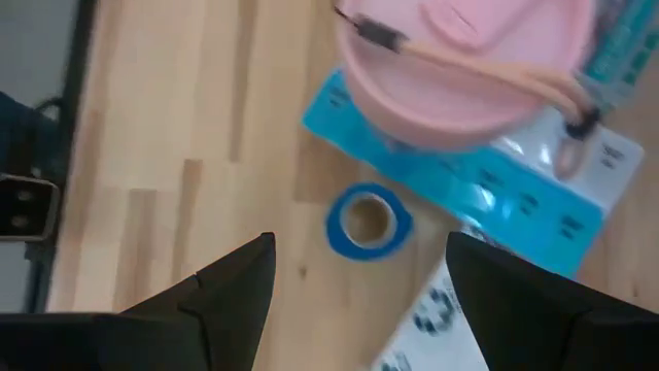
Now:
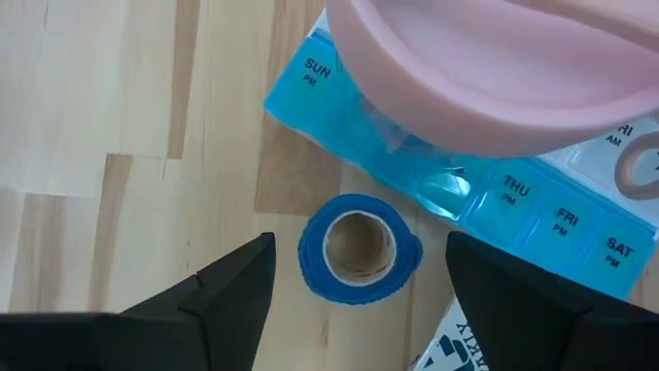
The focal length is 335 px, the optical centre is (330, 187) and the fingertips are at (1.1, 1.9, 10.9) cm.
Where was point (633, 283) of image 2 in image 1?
[585, 254]
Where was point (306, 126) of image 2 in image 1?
[333, 136]
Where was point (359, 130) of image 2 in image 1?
[370, 138]
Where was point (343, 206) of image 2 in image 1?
[359, 193]
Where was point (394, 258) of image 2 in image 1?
[395, 228]
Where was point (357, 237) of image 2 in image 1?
[368, 213]
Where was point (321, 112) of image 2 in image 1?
[343, 126]
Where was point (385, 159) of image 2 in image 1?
[388, 158]
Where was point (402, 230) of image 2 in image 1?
[399, 209]
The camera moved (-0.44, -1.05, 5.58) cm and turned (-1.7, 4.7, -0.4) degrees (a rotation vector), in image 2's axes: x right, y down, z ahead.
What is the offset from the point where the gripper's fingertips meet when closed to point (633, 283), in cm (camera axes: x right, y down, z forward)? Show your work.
Match in image 1: (585, 254)
Lens distortion: small
Without the rotation = (585, 254) rotated by (1.7, -4.7, 0.4) degrees = (542, 242)
Disparity in x = 542 - 633 = -91 px
Pixels from centre = 542 - 330 = 212 px
Depth = (focal length · move right - pixels from centre · move ahead) / disparity = (335 · (-0.44) - 212 · 5.58) / (-91) = (-147.4 - 1182.96) / (-91) = -1330.36 / (-91) = 14.6 cm
Right of the camera ≈ 13.4 cm
Down from the camera ≈ 4.2 cm
Offset = (right, down, depth) - fingertips = (13.4, 4.2, 14.6) - (1.1, 1.9, 10.9) = (12.3, 2.3, 3.7) cm
Between the fingers? no
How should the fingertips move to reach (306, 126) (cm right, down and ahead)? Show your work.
Match in image 1: (333, 136)
Lens distortion: small
Without the rotation = (333, 136) rotated by (1.7, -4.7, 0.4) degrees = (306, 126)
Disparity in x = 306 - 306 = 0 px, too small to triangulate
Depth by eye ≈ 15.5 cm
Right of the camera = (x - centre x) · depth / focal length = (306 - 330) · 15.5 / 335 = -1.1 cm
Down from the camera = (y - centre y) · depth / focal length = (126 - 187) · 15.5 / 335 = -2.8 cm
Offset = (right, down, depth) - fingertips = (-1.1, -2.8, 15.5) - (1.1, 1.9, 10.9) = (-2.2, -4.7, 4.6) cm
Between the fingers? no
